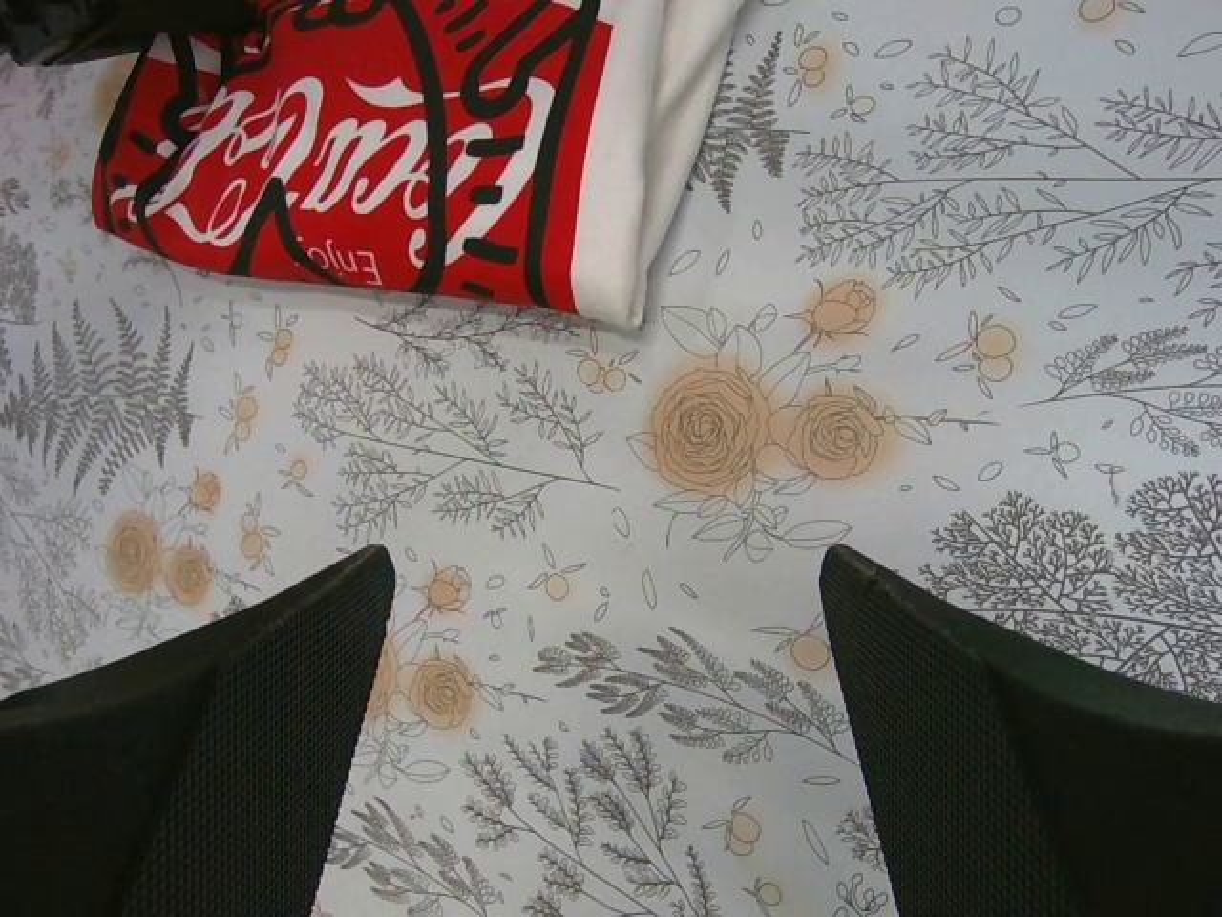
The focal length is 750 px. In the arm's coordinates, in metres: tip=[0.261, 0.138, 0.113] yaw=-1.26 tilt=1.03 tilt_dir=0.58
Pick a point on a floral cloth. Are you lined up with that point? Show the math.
Floral cloth: at (927, 348)
Where the gripper would land if it went straight down: (736, 555)
Error right in the picture ~ 0.060 m
Error up in the picture ~ 0.062 m
Picture right, in the arm's axes = (cos(yaw), sin(yaw)) = (cos(-1.26), sin(-1.26)) = (0.306, -0.952)
Picture up, in the arm's axes = (-sin(yaw), cos(yaw)) = (0.952, 0.306)
Move = error right * picture right + error up * picture up = 0.060 * (0.306, -0.952) + 0.062 * (0.952, 0.306) = (0.077, -0.038) m
Goal = tip + move = (0.261, 0.138) + (0.077, -0.038) = (0.338, 0.100) m
Distance to move = sqrt(0.077**2 + (-0.038)**2) = 0.086 m
Lined up (within 0.02 m)? 0.086 >= 0.02, so no
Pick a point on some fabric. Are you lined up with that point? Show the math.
Fabric: at (277, 153)
Where the gripper would land if it went straight down: (736, 555)
Error right in the picture ~ -0.167 m
Error up in the picture ~ 0.152 m
Picture right, in the arm's axes = (cos(yaw), sin(yaw)) = (cos(-1.26), sin(-1.26)) = (0.306, -0.952)
Picture up, in the arm's axes = (-sin(yaw), cos(yaw)) = (0.952, 0.306)
Move = error right * picture right + error up * picture up = -0.167 * (0.306, -0.952) + 0.152 * (0.952, 0.306) = (0.094, 0.205) m
Goal = tip + move = (0.261, 0.138) + (0.094, 0.205) = (0.355, 0.343) m
Distance to move = sqrt(0.094**2 + 0.205**2) = 0.226 m
Lined up (within 0.02 m)? 0.226 >= 0.02, so no
